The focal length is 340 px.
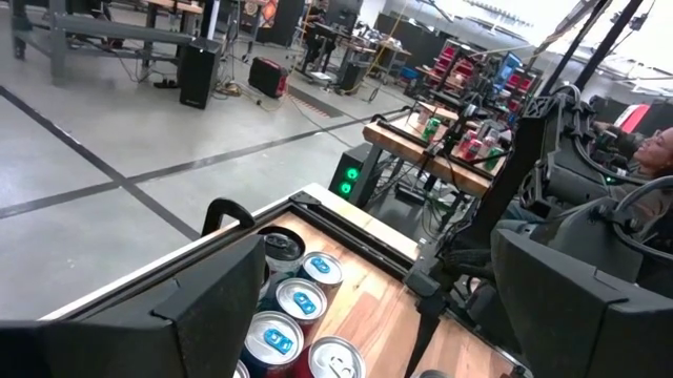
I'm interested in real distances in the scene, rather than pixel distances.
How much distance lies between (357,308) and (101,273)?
1396 mm

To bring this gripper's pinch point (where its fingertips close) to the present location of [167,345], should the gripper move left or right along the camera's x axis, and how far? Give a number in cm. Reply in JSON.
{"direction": "left", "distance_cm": 3.9}

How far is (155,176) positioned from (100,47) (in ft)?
5.82

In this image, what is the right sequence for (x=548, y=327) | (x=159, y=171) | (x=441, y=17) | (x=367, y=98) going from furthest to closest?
1. (x=367, y=98)
2. (x=441, y=17)
3. (x=159, y=171)
4. (x=548, y=327)

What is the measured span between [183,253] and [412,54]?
5.44 meters

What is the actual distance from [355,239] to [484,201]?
11.32 inches

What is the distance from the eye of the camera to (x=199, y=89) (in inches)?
134.82

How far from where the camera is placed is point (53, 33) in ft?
8.74

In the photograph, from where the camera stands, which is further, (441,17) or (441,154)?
(441,17)

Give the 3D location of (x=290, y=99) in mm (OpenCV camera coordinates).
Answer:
(-691, -1337, 4912)

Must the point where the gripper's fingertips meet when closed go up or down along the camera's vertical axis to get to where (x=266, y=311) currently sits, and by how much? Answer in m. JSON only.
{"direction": "down", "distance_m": 0.089}

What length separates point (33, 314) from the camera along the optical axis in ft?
4.07

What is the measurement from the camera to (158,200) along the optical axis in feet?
6.74

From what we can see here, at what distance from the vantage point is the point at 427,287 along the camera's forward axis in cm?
35.5

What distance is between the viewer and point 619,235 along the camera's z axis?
0.868 ft

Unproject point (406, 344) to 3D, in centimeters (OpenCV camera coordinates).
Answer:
(11.5, 26.0, 57.4)

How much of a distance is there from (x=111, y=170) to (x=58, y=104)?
99.2 cm

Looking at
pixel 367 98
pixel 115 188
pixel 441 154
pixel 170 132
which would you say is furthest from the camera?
pixel 367 98

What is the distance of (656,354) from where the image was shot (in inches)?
2.16

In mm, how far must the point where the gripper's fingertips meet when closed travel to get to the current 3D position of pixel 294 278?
259

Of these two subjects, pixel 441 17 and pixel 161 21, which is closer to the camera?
pixel 161 21

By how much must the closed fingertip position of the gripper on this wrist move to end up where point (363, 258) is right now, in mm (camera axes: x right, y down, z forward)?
(44, 128, 636)

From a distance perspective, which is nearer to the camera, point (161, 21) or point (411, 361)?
point (411, 361)

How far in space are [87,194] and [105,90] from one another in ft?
5.50

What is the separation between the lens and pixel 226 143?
9.994 feet

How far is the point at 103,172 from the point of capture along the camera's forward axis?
2084 millimetres

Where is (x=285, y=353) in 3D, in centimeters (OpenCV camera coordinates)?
(-4.4, 13.4, 28.0)
